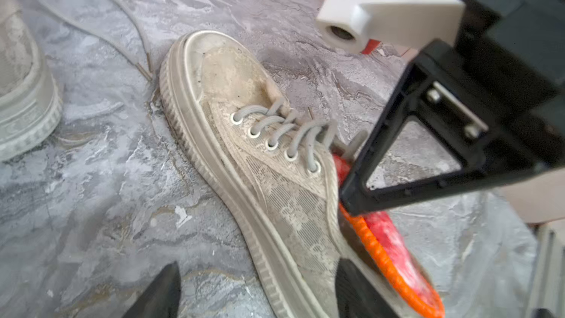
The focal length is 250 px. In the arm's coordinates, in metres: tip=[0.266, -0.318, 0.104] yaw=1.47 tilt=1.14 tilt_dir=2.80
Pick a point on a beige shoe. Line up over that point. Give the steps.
Beige shoe: pixel (256, 151)
Spot straight below the gripper: (193, 290)
Offset right in the image ≈ 0.016 m
Offset up in the image ≈ 0.069 m
Image right, in the arm's axes = (cos(yaw), sin(yaw)) = (cos(1.47), sin(1.47)) = (0.101, 0.995)
Image up, in the arm's axes = (-sin(yaw), cos(yaw)) = (-0.995, 0.101)
Move = offset right · image right + offset up · image up = 0.016 · (0.101, 0.995) + 0.069 · (-0.995, 0.101) = (-0.067, 0.023) m
New position = tip + move = (0.266, -0.318) + (-0.067, 0.023) = (0.199, -0.295) m
Distance to move = √((-0.067)² + 0.023²) = 0.071 m
Already lined up (within 0.02 m)? 0.071 ≥ 0.02, so no
